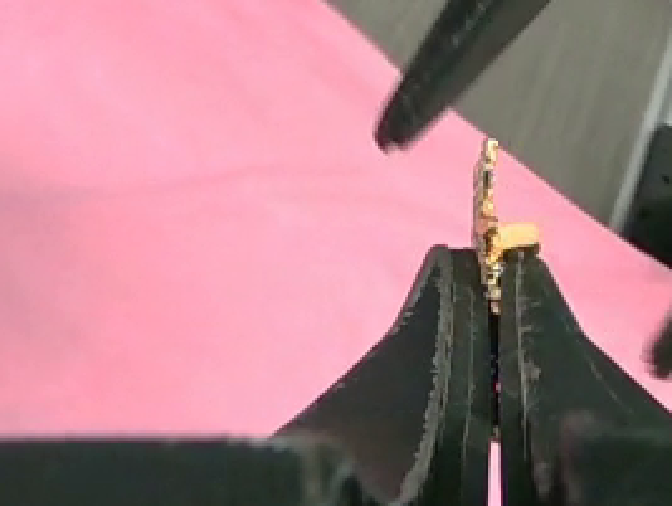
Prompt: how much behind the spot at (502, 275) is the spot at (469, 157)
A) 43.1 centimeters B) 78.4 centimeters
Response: A)

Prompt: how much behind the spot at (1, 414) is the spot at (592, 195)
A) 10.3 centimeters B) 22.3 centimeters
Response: B)

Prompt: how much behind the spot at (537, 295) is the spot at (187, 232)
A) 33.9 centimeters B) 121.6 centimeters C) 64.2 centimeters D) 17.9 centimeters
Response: A)

